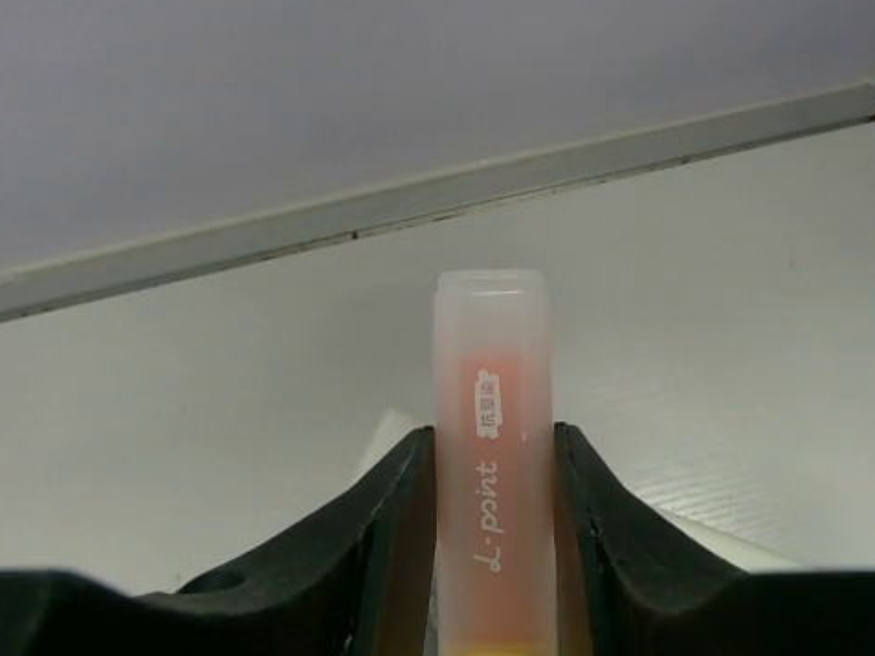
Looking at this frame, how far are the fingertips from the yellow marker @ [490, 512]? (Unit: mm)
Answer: My estimate: 17 millimeters.
